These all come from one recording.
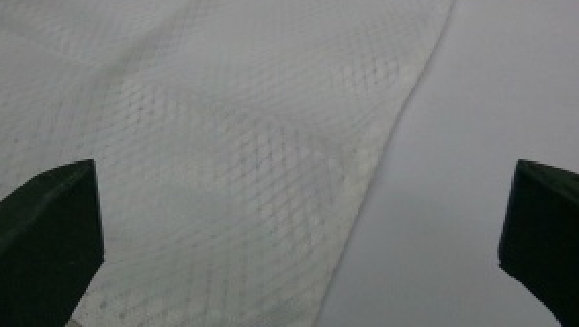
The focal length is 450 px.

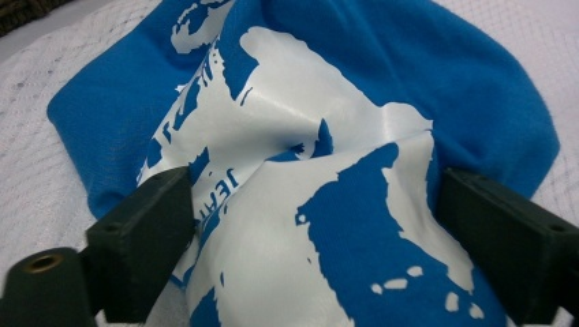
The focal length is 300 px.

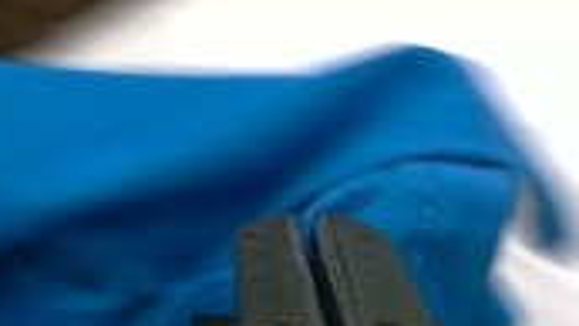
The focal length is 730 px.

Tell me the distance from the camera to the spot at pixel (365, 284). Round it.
9 centimetres.
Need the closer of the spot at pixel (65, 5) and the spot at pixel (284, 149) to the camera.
The spot at pixel (284, 149).
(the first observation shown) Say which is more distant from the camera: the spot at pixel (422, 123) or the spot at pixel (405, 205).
The spot at pixel (422, 123).
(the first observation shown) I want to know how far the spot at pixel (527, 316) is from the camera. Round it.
16 centimetres.
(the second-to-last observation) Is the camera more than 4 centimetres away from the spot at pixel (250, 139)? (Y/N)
Y.
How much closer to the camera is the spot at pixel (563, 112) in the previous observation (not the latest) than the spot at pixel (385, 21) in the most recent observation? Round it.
15 centimetres.
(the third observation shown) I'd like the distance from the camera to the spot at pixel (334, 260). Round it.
9 centimetres.
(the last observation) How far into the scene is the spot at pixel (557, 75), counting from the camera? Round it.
27 centimetres.
